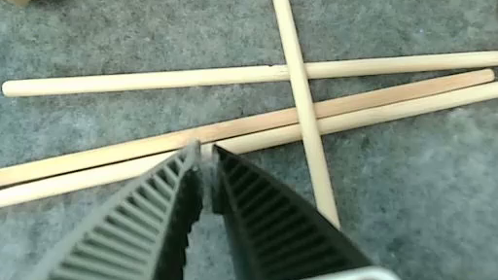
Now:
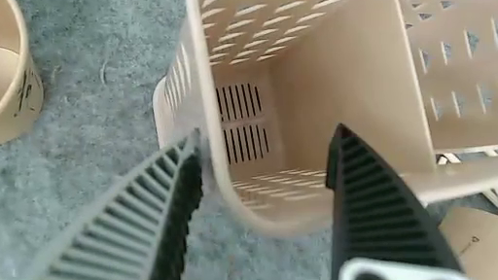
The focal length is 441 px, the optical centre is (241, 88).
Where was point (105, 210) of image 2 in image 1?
on the gripper
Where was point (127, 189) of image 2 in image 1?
on the gripper
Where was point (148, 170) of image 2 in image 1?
on the gripper
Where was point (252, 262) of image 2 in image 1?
out of view
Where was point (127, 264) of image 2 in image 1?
on the gripper
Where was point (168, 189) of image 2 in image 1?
on the gripper
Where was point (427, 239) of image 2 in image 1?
on the gripper
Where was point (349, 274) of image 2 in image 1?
on the gripper
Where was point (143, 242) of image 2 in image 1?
on the gripper
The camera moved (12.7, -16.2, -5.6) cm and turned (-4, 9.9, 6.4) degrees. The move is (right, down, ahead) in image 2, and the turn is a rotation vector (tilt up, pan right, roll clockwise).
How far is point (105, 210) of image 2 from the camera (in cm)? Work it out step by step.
Same point in image 1: it moves with the camera, so can't triangulate
Depth by eye ≈ 9.7 cm
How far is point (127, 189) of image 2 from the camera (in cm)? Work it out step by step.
Same point in image 1: it moves with the camera, so can't triangulate
Depth by eye ≈ 10.4 cm
